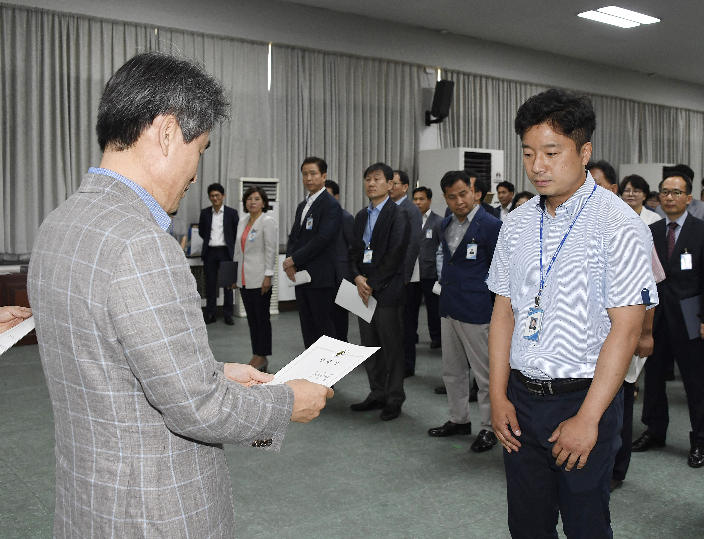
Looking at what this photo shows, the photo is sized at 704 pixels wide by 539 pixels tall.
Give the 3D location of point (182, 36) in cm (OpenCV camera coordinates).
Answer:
(-208, -286, 736)

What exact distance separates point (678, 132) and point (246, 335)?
36.0 ft

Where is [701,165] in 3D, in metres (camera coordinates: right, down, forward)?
(7.87, -2.34, 13.48)

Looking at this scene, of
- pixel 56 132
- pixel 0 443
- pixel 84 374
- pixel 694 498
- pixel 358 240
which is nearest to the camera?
pixel 84 374

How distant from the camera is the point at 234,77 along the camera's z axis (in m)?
7.78

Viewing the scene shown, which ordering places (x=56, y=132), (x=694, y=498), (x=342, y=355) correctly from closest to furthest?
(x=342, y=355) → (x=694, y=498) → (x=56, y=132)

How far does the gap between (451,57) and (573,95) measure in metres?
8.52

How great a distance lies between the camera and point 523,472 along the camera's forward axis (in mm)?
1628

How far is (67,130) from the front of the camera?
22.1 feet

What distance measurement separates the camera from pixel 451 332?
3.63 m

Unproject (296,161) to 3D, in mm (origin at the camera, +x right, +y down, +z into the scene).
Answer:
(-762, -1497, 8289)

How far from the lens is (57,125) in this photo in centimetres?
670

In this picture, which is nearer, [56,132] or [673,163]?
[56,132]

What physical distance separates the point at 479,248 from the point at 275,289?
498cm

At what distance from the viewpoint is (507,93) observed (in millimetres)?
10250

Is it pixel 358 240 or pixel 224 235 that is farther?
pixel 224 235

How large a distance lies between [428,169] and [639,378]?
16.4 feet

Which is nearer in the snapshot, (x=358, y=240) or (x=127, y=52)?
(x=358, y=240)

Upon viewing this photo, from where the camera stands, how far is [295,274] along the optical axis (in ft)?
15.1

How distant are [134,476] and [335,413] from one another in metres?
3.15

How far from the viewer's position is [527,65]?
10.4 m

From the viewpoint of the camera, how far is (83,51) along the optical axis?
22.3 ft

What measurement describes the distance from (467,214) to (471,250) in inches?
11.0
